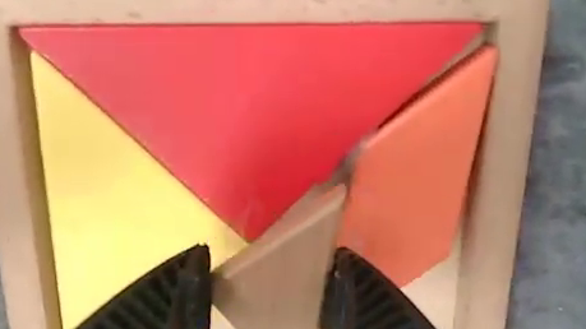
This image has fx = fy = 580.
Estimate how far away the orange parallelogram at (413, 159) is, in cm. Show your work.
Physical size ≈ 2.6 cm
Edge pixels: (359, 148), (470, 172)
Size in pixels = √((470 - 359)² + (172 - 148)²) = 114 px
Distance from the camera = focal length × physical size / size in pixels = 580 × 2.6 / 114 = 13.2 cm
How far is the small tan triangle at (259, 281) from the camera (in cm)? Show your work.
Physical size ≈ 2.4 cm
Edge pixels: (213, 273), (322, 293)
Size in pixels = √((322 - 213)² + (293 - 273)²) = 111 px
Distance from the camera = focal length × physical size / size in pixels = 580 × 2.4 / 111 = 12.5 cm
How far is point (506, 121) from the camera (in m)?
0.13
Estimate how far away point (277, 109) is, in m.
0.13
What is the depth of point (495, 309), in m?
0.15
